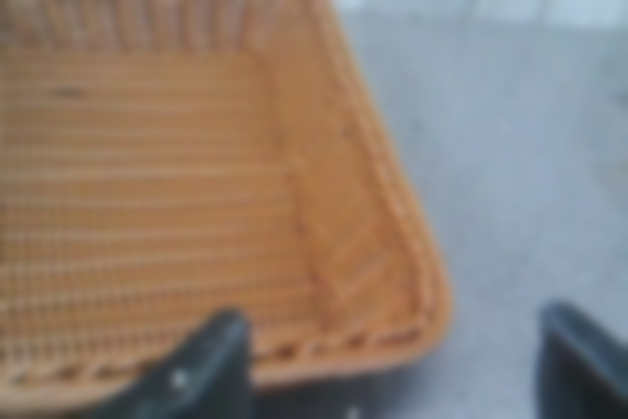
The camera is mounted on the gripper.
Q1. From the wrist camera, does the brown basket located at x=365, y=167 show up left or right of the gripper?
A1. left

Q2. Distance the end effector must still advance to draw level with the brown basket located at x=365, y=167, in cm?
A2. 21 cm

